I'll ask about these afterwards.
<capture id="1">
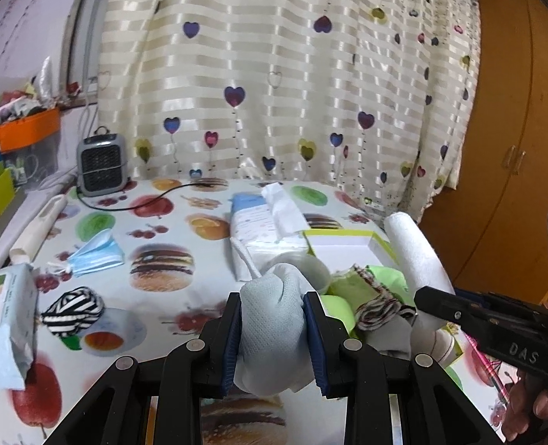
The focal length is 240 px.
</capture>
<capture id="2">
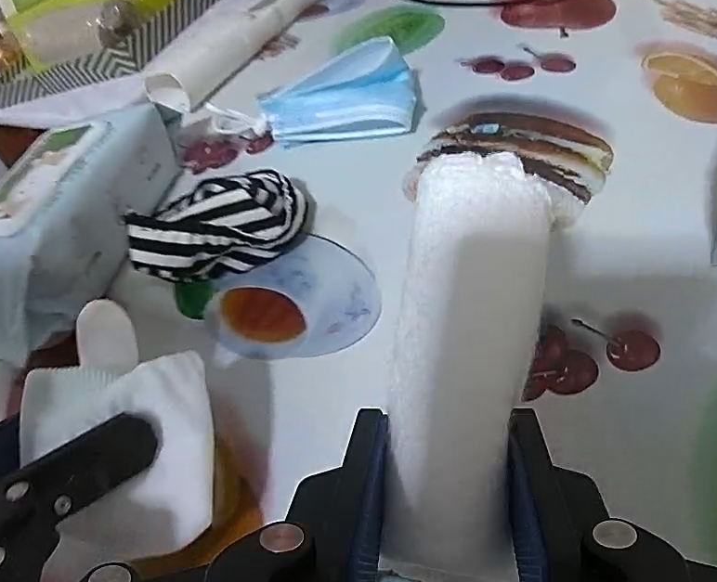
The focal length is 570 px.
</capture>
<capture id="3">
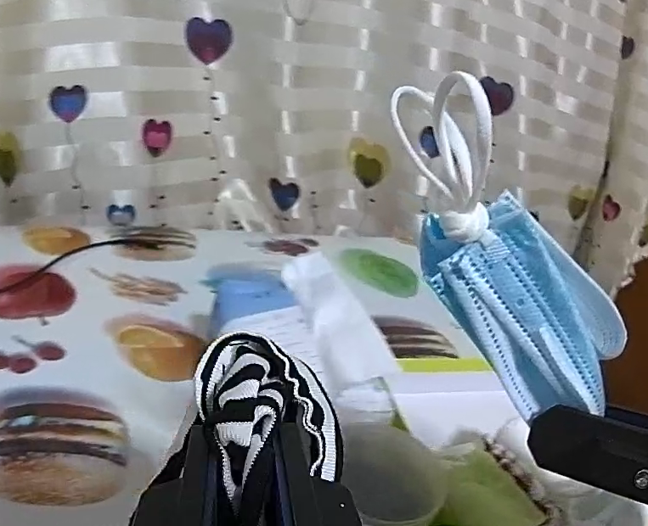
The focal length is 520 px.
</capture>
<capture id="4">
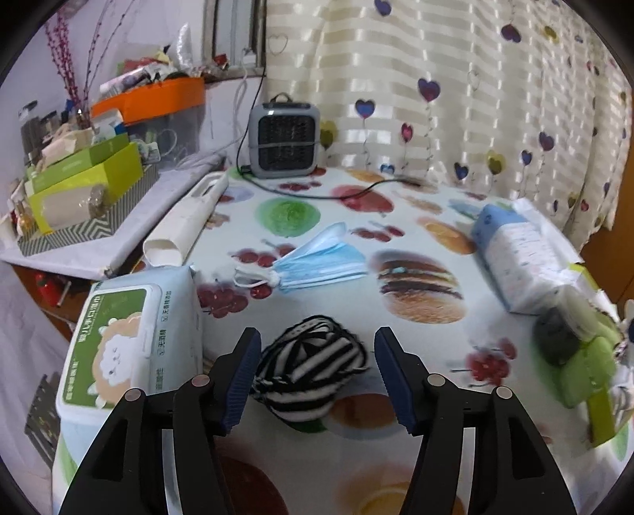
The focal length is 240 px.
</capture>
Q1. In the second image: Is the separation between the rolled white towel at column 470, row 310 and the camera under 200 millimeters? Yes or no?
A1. Yes.

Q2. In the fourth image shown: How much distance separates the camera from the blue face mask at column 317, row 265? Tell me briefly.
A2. Roughly 202 millimeters.

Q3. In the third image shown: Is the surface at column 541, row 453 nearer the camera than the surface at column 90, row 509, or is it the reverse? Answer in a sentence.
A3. It looks like the surface at column 541, row 453 is nearer.

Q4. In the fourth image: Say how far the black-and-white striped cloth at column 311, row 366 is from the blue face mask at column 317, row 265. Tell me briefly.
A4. Somewhere around 97 millimeters.

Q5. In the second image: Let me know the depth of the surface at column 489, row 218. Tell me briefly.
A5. Roughly 122 millimeters from the viewpoint.

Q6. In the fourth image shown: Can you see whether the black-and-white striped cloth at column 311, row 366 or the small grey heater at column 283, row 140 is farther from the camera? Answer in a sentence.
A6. It would be the small grey heater.

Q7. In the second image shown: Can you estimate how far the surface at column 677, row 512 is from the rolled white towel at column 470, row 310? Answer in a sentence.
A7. The distance is about 98 millimeters.

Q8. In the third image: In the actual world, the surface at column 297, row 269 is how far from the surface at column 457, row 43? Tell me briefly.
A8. Just about 489 millimeters.

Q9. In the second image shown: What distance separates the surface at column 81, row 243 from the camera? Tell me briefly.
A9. 264 millimeters, roughly.

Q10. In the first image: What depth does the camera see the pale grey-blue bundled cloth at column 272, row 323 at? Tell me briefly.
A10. 89 millimeters, roughly.

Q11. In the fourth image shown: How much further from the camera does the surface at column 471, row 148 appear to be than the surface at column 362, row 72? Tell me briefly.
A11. Looks like 106 millimeters.

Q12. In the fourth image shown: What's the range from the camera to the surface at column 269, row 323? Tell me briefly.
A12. 184 millimeters or so.

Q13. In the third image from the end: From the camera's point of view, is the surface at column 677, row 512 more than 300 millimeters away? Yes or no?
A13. No.

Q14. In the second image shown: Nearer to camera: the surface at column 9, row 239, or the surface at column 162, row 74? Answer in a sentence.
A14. I'd say the surface at column 9, row 239.

